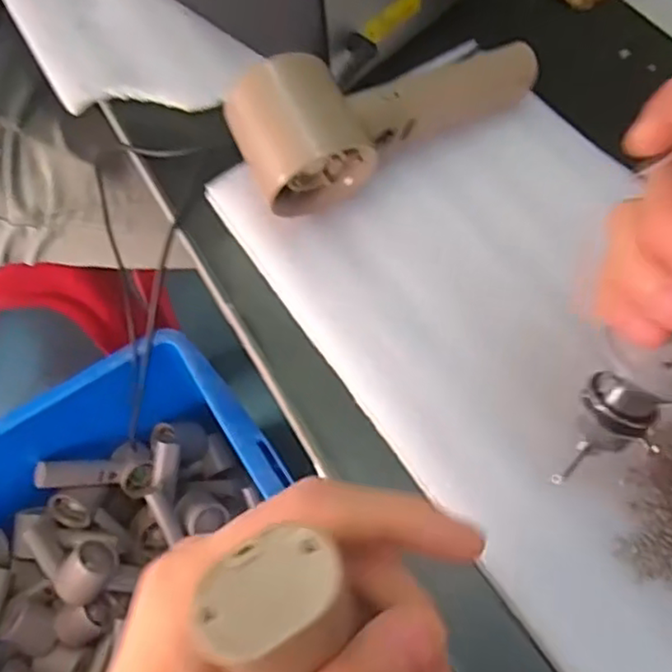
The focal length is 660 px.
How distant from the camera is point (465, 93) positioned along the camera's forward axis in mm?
345

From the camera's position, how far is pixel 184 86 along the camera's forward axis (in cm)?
38.7

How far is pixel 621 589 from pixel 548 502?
0.040 metres

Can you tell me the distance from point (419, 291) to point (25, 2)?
1.084ft

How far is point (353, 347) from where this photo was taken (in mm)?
306

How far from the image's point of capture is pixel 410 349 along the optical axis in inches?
11.83

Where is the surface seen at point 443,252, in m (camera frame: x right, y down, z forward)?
(0.052, -0.041, 0.320)

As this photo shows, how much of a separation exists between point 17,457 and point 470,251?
2.175 feet

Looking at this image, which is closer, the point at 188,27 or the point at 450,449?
the point at 450,449

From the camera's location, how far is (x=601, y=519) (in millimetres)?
262

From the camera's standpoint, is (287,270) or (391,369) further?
(287,270)

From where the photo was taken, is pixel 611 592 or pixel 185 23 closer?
pixel 611 592

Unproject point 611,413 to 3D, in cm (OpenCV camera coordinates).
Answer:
(9.6, 2.7, 22.8)

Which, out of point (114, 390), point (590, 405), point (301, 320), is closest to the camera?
point (590, 405)

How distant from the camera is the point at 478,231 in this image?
323mm

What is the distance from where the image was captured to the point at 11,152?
23.98 inches

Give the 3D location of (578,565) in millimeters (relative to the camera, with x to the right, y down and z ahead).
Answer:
(94, 89, 256)

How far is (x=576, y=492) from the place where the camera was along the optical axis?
26.6 centimetres

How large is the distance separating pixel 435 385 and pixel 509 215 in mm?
96

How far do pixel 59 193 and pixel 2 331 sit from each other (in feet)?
2.147

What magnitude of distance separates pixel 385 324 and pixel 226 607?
0.606 ft

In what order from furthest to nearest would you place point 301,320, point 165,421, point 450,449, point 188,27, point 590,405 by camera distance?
point 165,421 > point 188,27 > point 301,320 > point 450,449 > point 590,405

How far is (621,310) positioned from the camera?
0.649 feet
